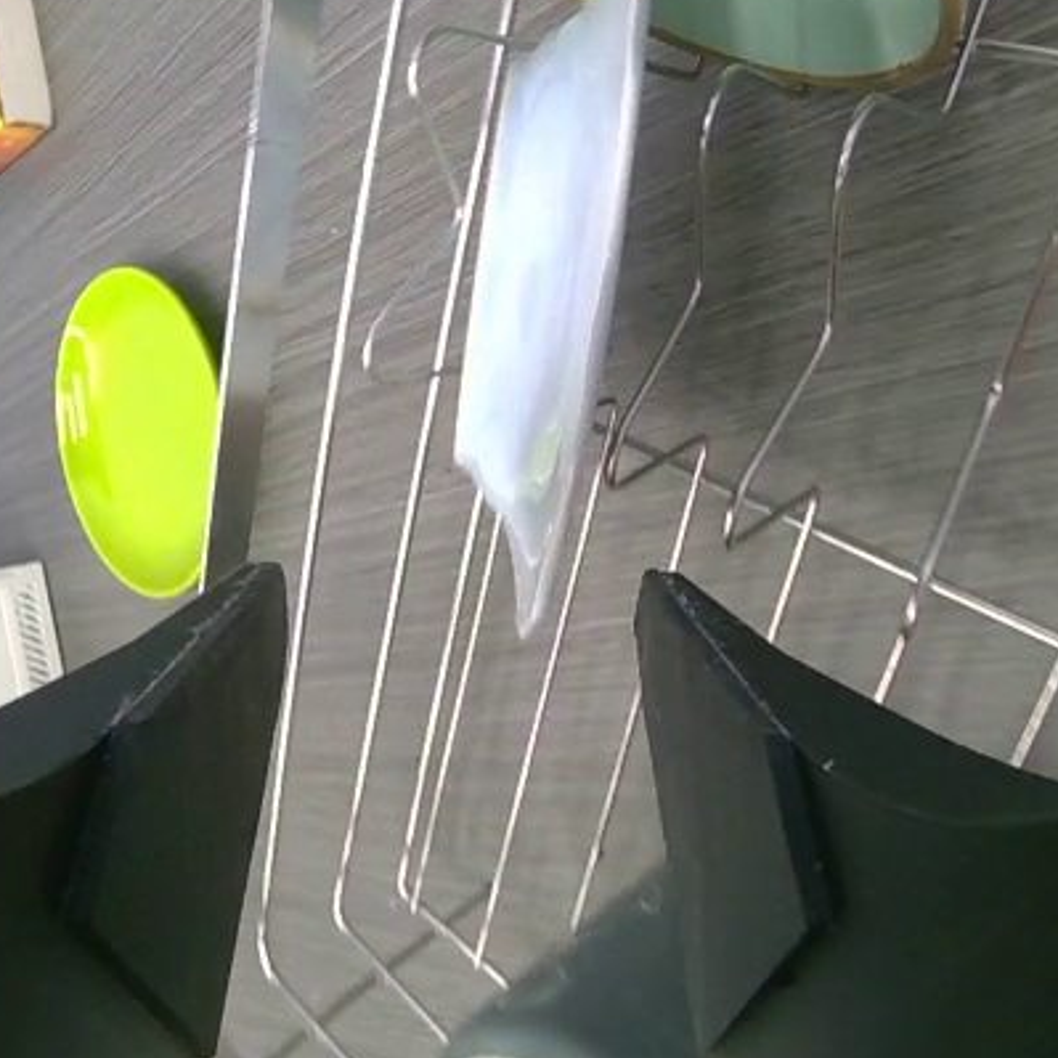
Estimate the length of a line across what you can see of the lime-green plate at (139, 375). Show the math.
Real span ≈ 15.0 cm
Opposite edges: (136, 269), (136, 589)
Span in the image = 589 - 269 = 320 px
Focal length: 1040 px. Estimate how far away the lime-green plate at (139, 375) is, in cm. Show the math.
Depth = focal length * real span / span in the image = 1040 * 15.0 / 320 = 48.8 cm
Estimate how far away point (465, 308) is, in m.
0.346
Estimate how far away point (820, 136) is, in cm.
25.7
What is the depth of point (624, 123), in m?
0.149
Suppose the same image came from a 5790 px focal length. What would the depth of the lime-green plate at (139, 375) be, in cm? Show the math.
Depth = focal length * real span / span in the image = 5790 * 15.0 / 320 = 271.4 cm
